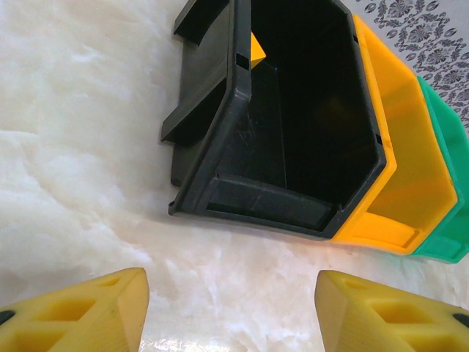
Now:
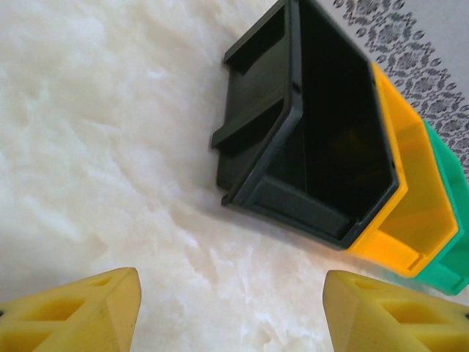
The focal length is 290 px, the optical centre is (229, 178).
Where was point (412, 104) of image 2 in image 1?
[407, 57]
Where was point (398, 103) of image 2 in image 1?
[388, 60]
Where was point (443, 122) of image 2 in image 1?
[443, 73]
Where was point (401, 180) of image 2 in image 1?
[389, 156]
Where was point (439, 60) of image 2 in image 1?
[436, 3]
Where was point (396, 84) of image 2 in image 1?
[389, 36]
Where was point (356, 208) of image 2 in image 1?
[339, 193]
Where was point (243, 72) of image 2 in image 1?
[198, 41]
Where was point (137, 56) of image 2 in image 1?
[55, 37]
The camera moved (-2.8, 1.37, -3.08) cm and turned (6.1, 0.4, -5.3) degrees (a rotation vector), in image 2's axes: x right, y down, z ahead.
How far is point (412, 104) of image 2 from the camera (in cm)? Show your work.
Same point in image 1: (407, 57)
Lens distortion: small
Corrected for the turn = (407, 57) rotated by (-6.1, -0.4, 5.3) degrees = (407, 108)
Shift in x = 407 - 412 = -5 px, too small to triangulate
Depth ≈ 52.0 cm
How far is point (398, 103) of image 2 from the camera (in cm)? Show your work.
Same point in image 1: (388, 60)
Lens distortion: small
Corrected for the turn = (388, 60) rotated by (-6.1, -0.4, 5.3) degrees = (389, 109)
Shift in x = 389 - 398 = -9 px, too small to triangulate
Depth ≈ 30.9 cm
